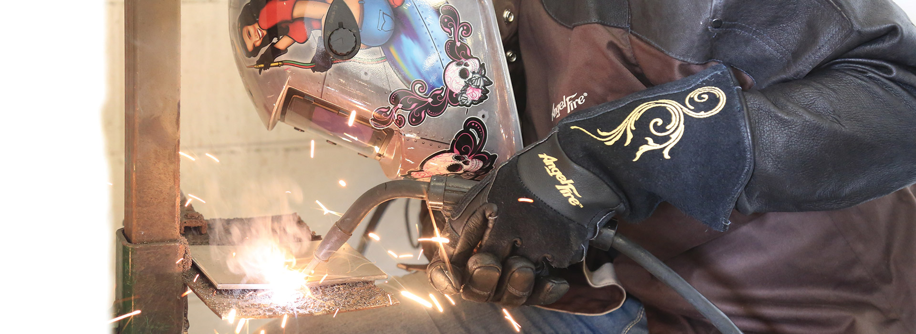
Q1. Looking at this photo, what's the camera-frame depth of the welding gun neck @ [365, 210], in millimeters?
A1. The welding gun neck @ [365, 210] sits about 614 mm away.

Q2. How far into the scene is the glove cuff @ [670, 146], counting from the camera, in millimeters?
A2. That's 480 mm.

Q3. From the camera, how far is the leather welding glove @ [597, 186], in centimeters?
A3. The leather welding glove @ [597, 186] sits about 50.9 cm away.

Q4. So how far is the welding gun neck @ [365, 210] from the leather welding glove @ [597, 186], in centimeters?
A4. roughly 22.3 cm

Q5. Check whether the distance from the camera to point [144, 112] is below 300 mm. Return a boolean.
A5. false

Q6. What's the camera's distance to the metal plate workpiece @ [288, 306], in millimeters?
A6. It's about 529 mm away.

